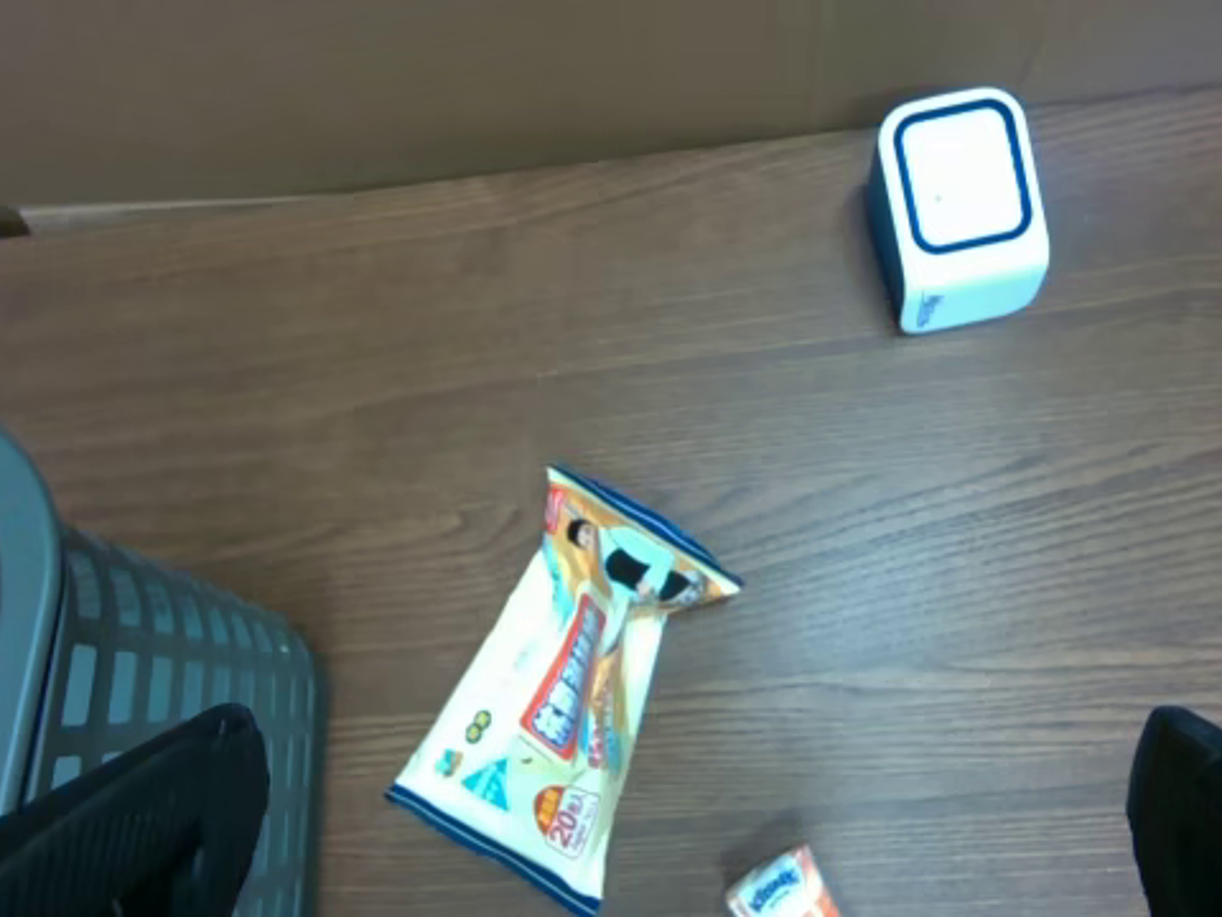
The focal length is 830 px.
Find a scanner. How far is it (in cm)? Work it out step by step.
Pixel: (963, 210)
Edges: (932, 98), (979, 322)
Apparent size = sqrt((979 - 932)^2 + (322 - 98)^2) = 229 px
Physical size ≈ 14.0 cm
Depth = focal length * physical size / apparent size = 830 * 14.0 / 229 = 50.7 cm
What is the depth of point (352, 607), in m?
0.529
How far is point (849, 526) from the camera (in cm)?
51.7
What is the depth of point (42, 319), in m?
0.613
